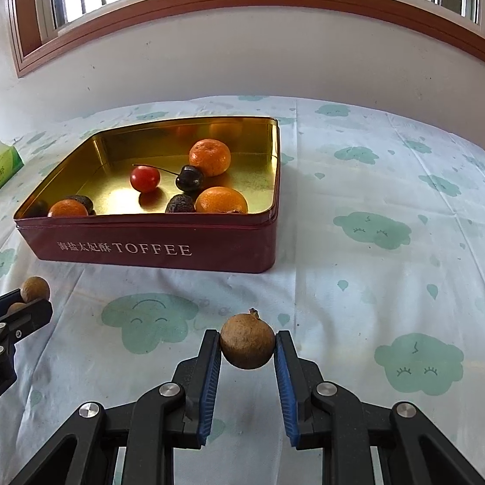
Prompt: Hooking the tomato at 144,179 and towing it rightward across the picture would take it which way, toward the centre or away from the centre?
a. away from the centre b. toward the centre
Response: b.

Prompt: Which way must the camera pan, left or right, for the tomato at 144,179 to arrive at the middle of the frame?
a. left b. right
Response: a.

